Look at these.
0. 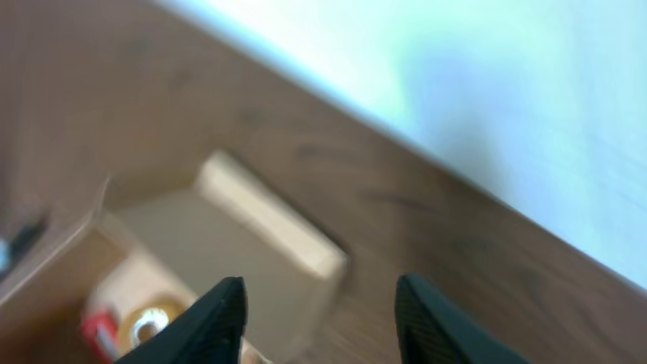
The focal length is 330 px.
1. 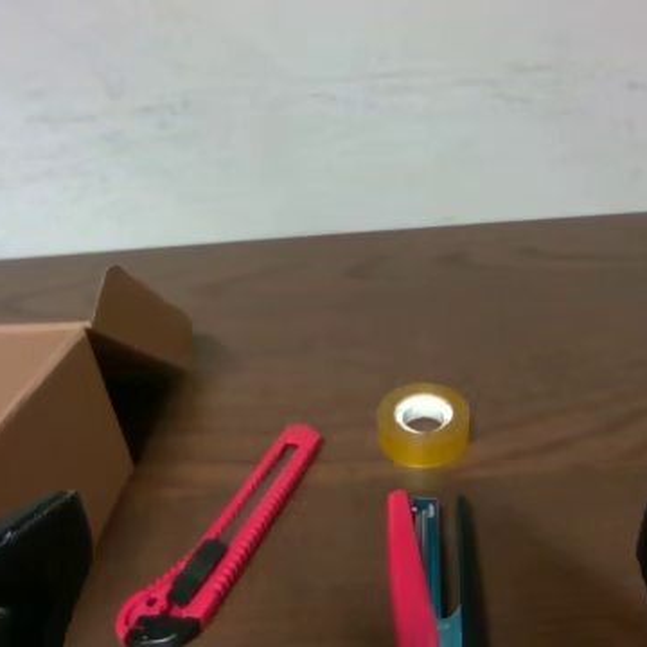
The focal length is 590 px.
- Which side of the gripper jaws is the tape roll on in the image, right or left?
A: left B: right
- B
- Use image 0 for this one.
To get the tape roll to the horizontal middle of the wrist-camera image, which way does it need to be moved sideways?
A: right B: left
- A
